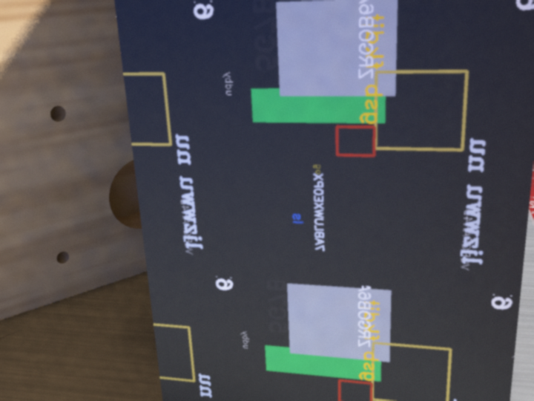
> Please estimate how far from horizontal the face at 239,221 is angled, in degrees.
90 deg.
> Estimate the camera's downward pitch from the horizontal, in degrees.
20 deg.
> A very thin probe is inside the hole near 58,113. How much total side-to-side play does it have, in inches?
0.2 inches.
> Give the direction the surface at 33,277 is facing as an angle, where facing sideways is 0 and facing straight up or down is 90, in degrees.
0 deg.
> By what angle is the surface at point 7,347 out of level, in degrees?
0 deg.
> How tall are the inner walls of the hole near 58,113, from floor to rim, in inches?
0.4 inches.
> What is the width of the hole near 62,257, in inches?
0.2 inches.
